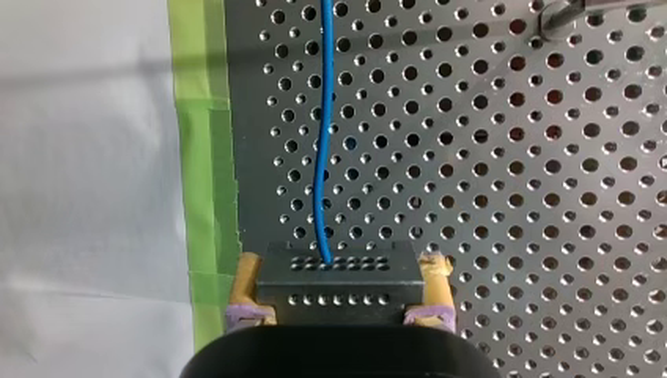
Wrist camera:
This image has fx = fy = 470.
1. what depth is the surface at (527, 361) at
Maybe 31.3 centimetres.
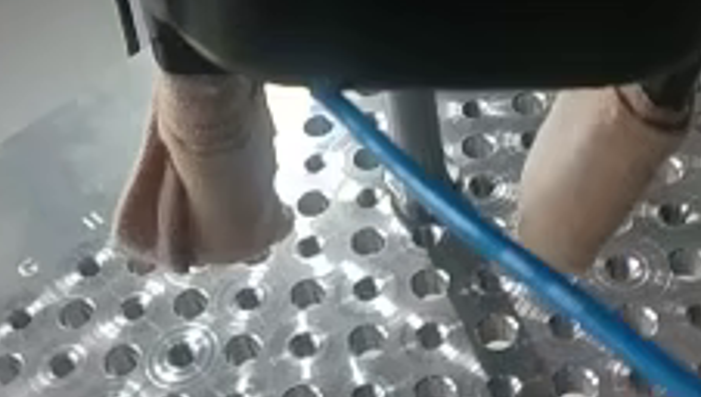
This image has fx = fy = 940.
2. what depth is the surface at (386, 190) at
Maybe 23.6 centimetres.
